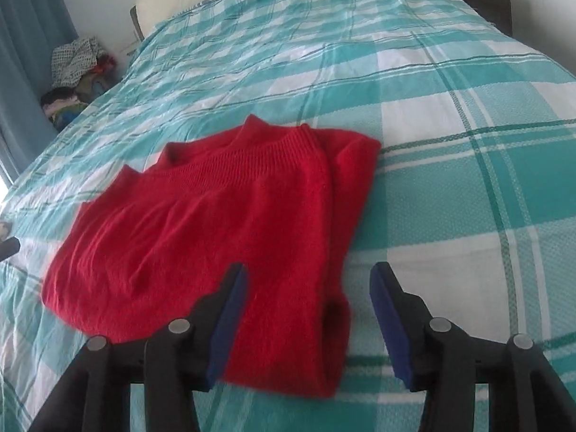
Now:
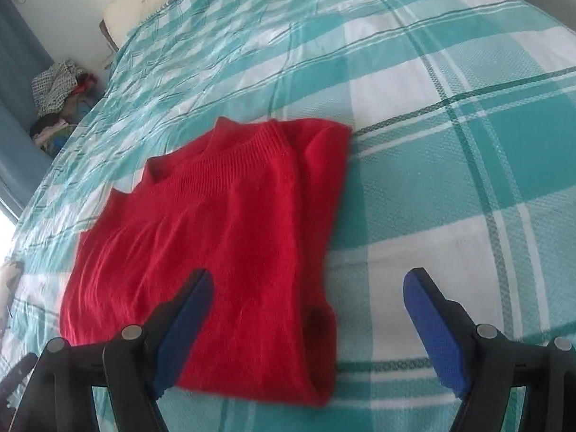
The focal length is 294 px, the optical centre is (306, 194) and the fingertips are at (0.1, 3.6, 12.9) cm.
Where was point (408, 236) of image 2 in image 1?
[427, 245]
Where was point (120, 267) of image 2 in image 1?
[123, 241]
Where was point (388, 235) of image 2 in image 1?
[408, 242]
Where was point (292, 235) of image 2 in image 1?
[319, 232]
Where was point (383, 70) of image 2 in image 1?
[414, 98]
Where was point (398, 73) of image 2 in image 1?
[427, 103]
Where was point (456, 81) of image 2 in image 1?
[480, 116]
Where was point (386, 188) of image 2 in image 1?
[409, 201]
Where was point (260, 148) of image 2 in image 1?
[291, 150]
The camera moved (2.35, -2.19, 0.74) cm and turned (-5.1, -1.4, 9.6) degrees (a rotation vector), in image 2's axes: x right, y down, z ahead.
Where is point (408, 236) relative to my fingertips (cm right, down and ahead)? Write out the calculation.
Match in image 1: (427, 245)
Lens distortion: small
Corrected for the turn = (427, 245) rotated by (5.1, 1.4, -9.6) degrees = (439, 197)
Parallax in y = 197 − 236 = -39 px
Pixels from centre = 197 − 194 = 3 px
Depth = (focal length × move down − pixels from centre × move ahead) ÷ parallax = (294 × (-2.19) − 3 × 0.74) ÷ (-39) = (-643.86 − 2.22) ÷ (-39) = -646.08 ÷ (-39) = 16.6 cm
Right of the camera ≈ 6.1 cm
Down from the camera ≈ 2.5 cm
From the fingertips = (right, down, depth) − fingertips = (6.1, 2.5, 16.6) − (0.1, 3.6, 12.9) = (6.0, -1.1, 3.7) cm
Between the fingers? no
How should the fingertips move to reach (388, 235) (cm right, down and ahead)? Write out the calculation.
Match in image 1: (408, 242)
Lens distortion: small
Corrected for the turn = (408, 242) rotated by (5.1, 1.4, -9.6) degrees = (420, 198)
Parallax in y = 198 − 235 = -37 px
Pixels from centre = 198 − 194 = 4 px
Depth = (focal length × move down − pixels from centre × move ahead) ÷ parallax = (294 × (-2.19) − 4 × 0.74) ÷ (-37) = (-643.86 − 2.96) ÷ (-37) = -646.82 ÷ (-37) = 17.5 cm
Right of the camera ≈ 5.1 cm
Down from the camera ≈ 2.5 cm
From the fingertips = (right, down, depth) − fingertips = (5.1, 2.5, 17.5) − (0.1, 3.6, 12.9) = (5.0, -1.1, 4.6) cm
Between the fingers? no
